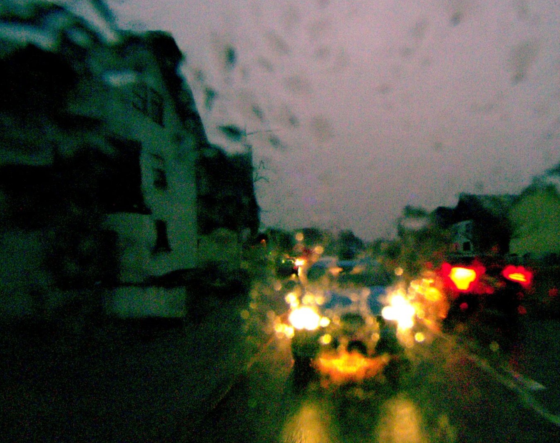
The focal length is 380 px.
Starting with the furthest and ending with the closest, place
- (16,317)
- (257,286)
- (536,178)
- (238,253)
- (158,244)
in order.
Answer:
(536,178)
(238,253)
(257,286)
(158,244)
(16,317)

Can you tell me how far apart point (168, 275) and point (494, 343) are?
15.2 meters

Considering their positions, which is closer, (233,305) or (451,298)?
(451,298)

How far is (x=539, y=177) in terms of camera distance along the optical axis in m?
36.5

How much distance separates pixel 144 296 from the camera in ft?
29.0

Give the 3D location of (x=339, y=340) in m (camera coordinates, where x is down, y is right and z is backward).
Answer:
(1.61, 0.82, -4.98)

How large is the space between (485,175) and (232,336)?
55.5 m

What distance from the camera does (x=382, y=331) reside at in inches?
193

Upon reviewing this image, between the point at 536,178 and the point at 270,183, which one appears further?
the point at 536,178

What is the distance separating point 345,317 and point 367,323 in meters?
0.34

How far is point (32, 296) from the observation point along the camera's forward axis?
9.15 meters

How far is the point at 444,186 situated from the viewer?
186 ft

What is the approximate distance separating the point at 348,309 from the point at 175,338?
4677mm

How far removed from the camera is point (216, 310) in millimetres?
12279

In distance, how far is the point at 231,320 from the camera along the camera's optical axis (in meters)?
10.5

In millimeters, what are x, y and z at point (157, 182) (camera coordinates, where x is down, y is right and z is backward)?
(-1593, -5025, -18192)

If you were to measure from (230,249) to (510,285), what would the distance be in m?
25.1

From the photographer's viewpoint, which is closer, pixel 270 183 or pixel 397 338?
pixel 397 338

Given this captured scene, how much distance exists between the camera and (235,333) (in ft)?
29.2

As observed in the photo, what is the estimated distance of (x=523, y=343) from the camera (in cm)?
613

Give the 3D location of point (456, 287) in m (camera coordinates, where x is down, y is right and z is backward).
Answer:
(1.34, 3.66, -7.19)

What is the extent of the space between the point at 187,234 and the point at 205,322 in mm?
11316

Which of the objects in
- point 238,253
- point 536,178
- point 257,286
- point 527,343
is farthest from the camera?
point 536,178
